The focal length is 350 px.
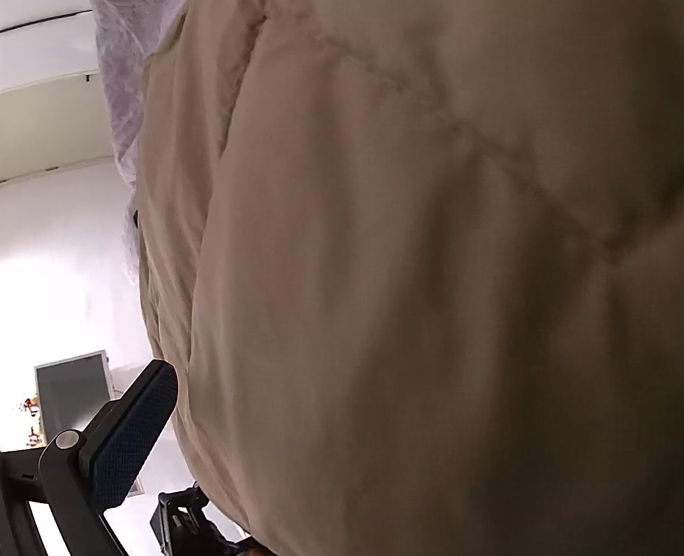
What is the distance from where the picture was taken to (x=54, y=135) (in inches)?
71.39

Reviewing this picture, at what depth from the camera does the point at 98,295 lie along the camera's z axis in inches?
66.05

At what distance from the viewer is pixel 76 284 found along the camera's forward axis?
1649 mm

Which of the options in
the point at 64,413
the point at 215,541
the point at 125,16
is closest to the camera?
the point at 215,541

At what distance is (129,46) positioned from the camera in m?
0.57

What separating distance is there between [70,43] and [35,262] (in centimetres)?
132.7

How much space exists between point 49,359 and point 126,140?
1373 mm

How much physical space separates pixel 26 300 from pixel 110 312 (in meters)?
0.58

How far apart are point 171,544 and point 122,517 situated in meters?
1.38

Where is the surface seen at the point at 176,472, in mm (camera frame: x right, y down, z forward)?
(-743, 904, 1322)

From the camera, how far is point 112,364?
4.913 ft

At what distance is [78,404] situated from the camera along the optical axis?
125.5 centimetres

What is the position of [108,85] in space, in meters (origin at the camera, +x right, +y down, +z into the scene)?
(-0.594, -0.490, 0.666)

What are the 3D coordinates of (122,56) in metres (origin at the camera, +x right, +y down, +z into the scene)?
(-0.516, -0.522, 0.597)

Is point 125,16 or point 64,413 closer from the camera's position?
point 125,16

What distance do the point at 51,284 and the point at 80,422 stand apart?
876 mm

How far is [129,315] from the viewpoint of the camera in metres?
1.70

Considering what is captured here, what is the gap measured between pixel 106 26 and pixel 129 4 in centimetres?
18.3

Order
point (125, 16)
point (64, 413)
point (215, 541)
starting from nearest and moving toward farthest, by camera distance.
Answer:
point (215, 541)
point (125, 16)
point (64, 413)

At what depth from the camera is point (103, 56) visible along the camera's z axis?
606 mm

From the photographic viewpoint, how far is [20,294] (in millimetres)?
1440

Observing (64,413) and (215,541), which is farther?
(64,413)
